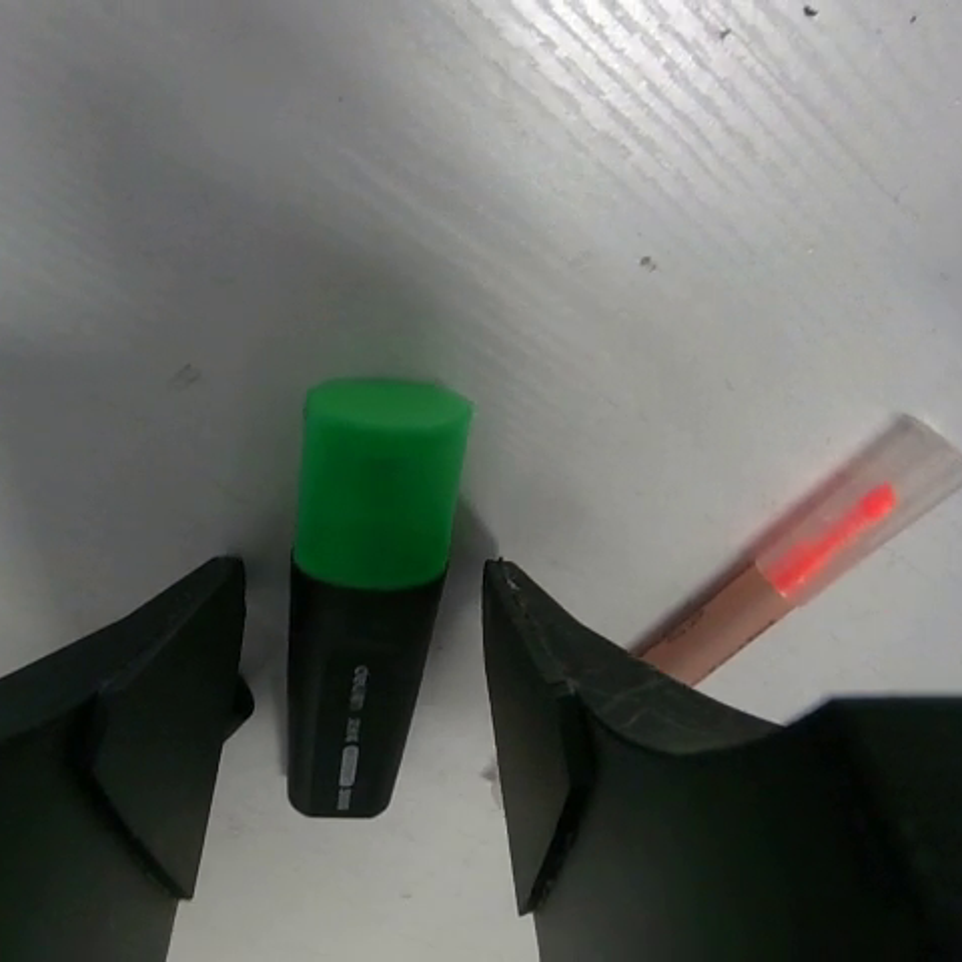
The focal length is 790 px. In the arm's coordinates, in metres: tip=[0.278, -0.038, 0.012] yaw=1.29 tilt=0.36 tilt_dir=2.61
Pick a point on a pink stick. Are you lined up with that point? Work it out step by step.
Pink stick: pixel (784, 572)
Where the gripper would land: (359, 577)
Gap right in the picture ≈ 0.080 m
Gap up in the picture ≈ 0.001 m
Picture right, in the arm's axes = (cos(yaw), sin(yaw)) = (cos(1.29), sin(1.29)) = (0.277, 0.961)
Picture up, in the arm's axes = (-sin(yaw), cos(yaw)) = (-0.961, 0.277)
Move = gap right · picture right + gap up · picture up = 0.080 · (0.277, 0.961) + 0.001 · (-0.961, 0.277) = (0.021, 0.077) m
Goal = tip + move = (0.278, -0.038) + (0.021, 0.077) = (0.299, 0.039) m
Length of the move = √(0.021² + 0.077²) = 0.080 m
Lined up (within 0.02 m)? 0.080 ≥ 0.02, so no
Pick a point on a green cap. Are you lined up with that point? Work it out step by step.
Green cap: pixel (381, 486)
Where the gripper would land: (359, 577)
Gap right in the picture ≈ 0.003 m
Gap up in the picture ≈ 0.029 m
Picture right, in the arm's axes = (cos(yaw), sin(yaw)) = (cos(1.29), sin(1.29)) = (0.277, 0.961)
Picture up, in the arm's axes = (-sin(yaw), cos(yaw)) = (-0.961, 0.277)
Move = gap right · picture right + gap up · picture up = 0.003 · (0.277, 0.961) + 0.029 · (-0.961, 0.277) = (-0.027, 0.011) m
Goal = tip + move = (0.278, -0.038) + (-0.027, 0.011) = (0.251, -0.027) m
Length of the move = √((-0.027)² + 0.011²) = 0.029 m
Lined up (within 0.02 m)? 0.029 ≥ 0.02, so no
